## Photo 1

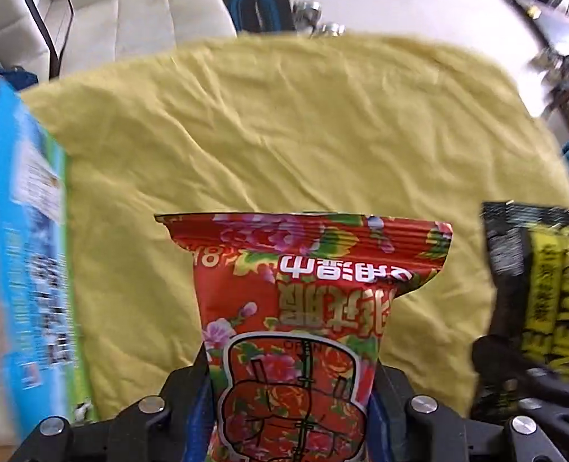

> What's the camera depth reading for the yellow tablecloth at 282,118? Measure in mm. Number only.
297
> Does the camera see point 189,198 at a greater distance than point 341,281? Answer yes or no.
yes
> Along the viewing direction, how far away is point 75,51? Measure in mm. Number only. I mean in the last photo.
643
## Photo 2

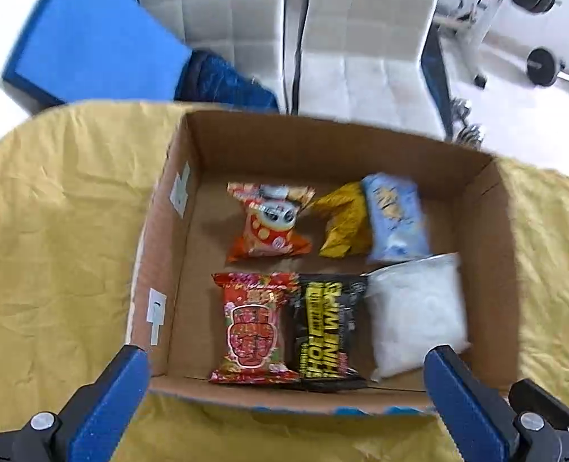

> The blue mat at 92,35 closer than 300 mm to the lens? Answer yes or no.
no
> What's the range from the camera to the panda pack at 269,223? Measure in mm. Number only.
334
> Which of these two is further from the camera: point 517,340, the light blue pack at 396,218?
light blue pack at 396,218
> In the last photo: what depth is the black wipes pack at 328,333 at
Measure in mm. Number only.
319
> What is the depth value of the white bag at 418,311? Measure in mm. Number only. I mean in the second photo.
305
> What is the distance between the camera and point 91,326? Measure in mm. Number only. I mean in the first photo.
232
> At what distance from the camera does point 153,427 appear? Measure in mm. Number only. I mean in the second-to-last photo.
68
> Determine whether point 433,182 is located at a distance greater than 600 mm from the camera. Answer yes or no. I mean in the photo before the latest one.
no
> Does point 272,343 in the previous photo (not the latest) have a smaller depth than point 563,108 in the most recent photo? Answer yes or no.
yes
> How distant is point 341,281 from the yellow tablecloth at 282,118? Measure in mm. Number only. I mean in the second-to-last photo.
242
